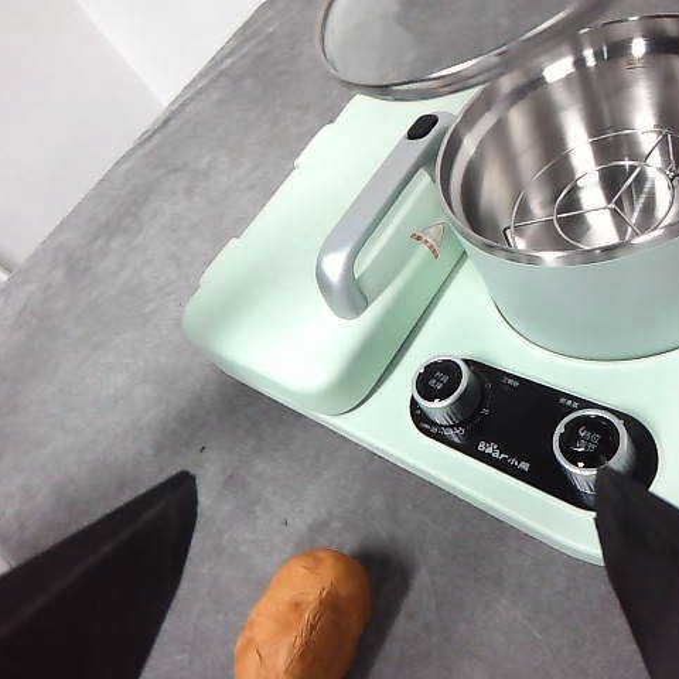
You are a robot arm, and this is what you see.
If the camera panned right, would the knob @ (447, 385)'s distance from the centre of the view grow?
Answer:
no
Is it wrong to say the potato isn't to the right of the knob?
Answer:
no
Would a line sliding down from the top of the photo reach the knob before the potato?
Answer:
yes
